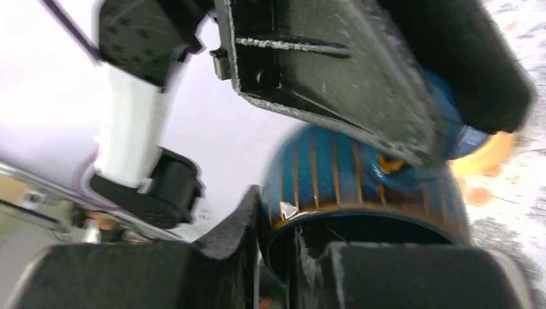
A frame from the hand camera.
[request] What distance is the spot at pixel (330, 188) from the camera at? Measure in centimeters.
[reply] 9.3 cm or so.
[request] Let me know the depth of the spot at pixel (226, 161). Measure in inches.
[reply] I'd say 33.6 in.
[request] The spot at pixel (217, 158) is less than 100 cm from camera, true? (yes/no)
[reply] Yes.
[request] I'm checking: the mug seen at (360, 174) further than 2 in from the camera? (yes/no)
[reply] Yes.
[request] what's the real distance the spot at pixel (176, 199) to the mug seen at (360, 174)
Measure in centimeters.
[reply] Roughly 33.7 cm.
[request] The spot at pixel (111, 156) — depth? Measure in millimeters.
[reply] Around 320 mm.
